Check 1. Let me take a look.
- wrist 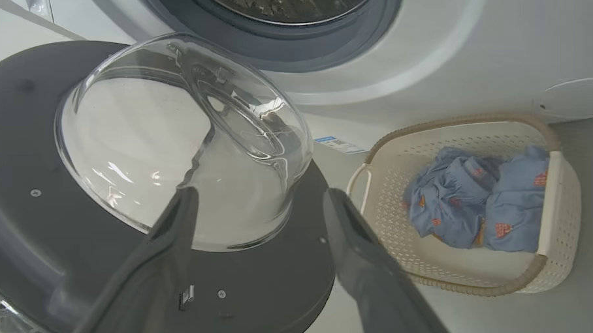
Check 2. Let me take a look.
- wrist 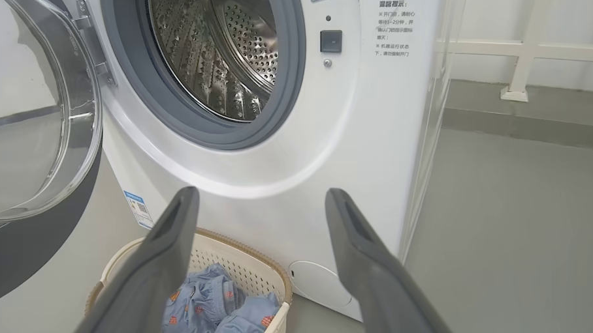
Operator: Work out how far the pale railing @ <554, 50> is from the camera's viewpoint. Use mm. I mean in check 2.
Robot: 1014
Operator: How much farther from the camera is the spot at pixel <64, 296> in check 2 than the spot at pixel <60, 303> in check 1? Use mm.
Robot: 416
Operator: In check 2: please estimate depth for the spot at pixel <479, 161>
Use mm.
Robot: 947
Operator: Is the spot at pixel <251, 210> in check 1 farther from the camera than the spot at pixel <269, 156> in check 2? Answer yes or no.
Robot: no
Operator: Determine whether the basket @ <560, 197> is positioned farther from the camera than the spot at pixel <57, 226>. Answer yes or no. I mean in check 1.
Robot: yes
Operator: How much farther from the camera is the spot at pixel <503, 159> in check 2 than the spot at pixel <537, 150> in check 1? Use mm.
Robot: 530
